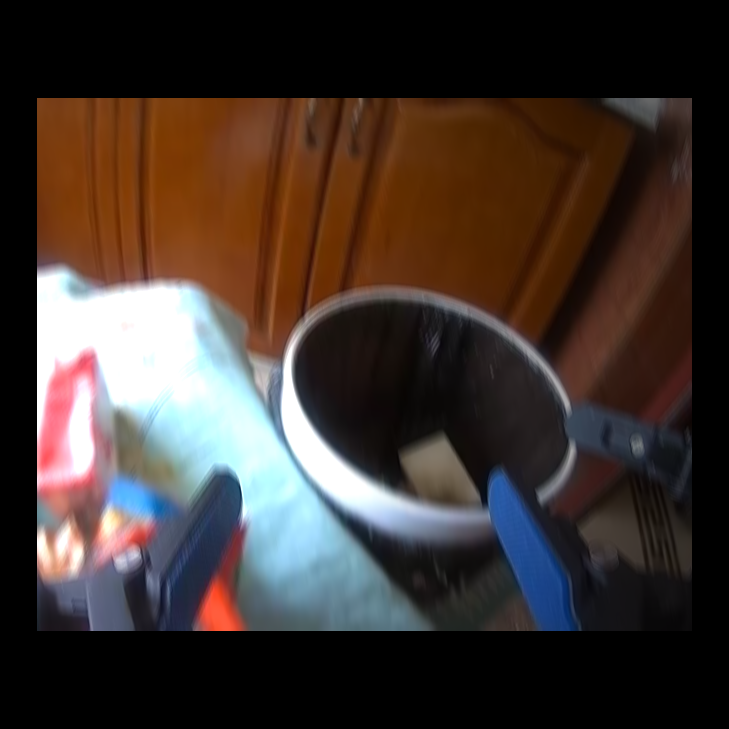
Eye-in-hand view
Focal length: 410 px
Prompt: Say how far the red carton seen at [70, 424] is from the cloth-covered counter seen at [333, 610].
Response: 14.7 centimeters

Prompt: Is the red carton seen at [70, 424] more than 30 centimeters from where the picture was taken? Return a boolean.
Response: False

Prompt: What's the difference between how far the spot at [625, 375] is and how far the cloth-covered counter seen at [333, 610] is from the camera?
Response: 43.3 centimeters

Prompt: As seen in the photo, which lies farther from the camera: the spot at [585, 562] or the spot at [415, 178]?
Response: The spot at [415, 178]

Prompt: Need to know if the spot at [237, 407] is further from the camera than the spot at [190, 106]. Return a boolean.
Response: False

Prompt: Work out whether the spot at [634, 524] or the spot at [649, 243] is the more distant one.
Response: The spot at [634, 524]

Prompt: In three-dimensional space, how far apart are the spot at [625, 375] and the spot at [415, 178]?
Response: 46.7 centimeters

